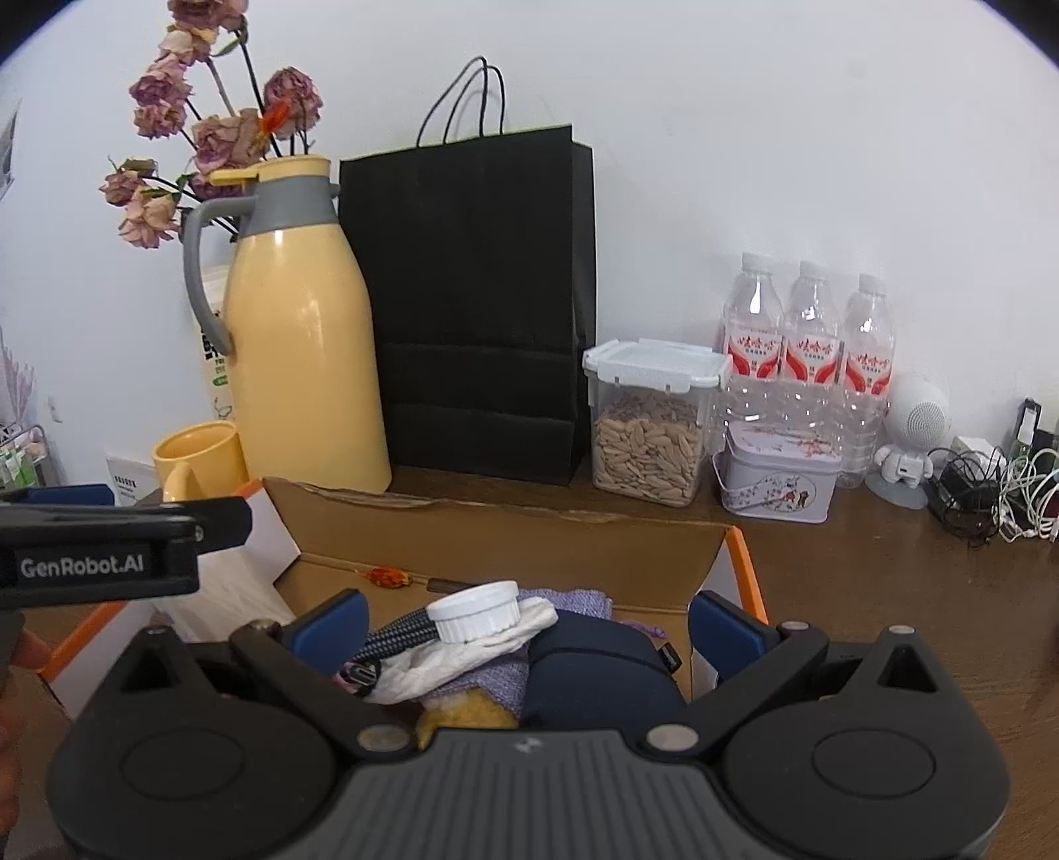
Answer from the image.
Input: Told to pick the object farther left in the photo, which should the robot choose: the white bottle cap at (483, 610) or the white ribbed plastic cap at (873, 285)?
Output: the white bottle cap
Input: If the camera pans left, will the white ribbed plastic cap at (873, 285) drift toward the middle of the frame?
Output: no
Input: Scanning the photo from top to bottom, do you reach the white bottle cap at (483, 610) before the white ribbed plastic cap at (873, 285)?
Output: no
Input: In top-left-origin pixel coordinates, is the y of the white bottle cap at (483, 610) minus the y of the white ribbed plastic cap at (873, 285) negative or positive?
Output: positive
